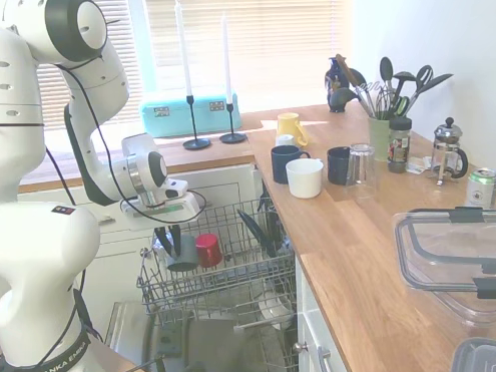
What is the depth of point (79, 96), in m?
0.738
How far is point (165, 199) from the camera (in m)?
1.017
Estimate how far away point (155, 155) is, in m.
0.918
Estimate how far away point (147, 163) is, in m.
0.894
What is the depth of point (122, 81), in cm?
75.4
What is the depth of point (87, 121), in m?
0.771
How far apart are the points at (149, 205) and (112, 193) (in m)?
0.153
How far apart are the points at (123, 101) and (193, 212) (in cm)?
36.6
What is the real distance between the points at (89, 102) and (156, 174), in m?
0.227
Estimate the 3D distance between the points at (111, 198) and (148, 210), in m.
0.162
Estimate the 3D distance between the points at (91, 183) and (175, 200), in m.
0.216
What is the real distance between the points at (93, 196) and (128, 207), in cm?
17.6
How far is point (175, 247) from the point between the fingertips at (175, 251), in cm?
2.4
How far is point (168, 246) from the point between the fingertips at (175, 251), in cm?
2.9
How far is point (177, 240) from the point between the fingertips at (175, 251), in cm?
3.9
